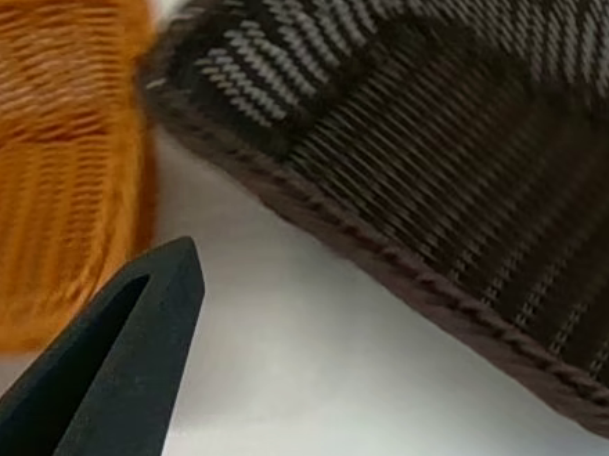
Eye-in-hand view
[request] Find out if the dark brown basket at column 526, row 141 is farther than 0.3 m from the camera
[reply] Yes.
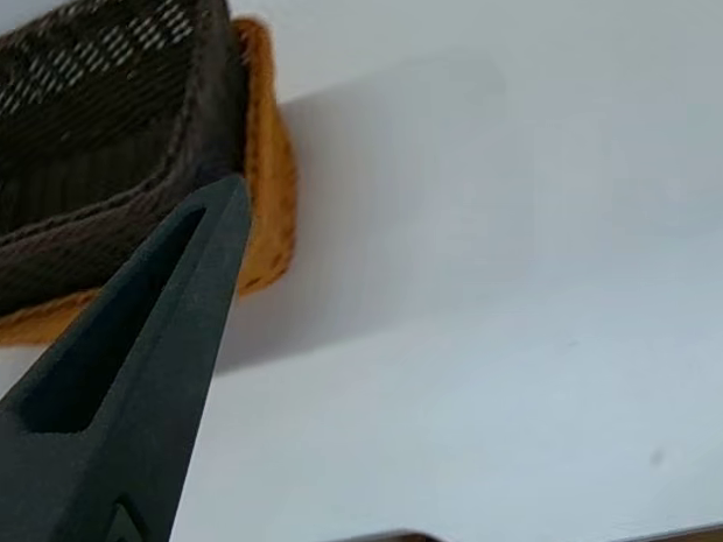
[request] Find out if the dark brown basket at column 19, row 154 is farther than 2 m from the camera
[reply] No.
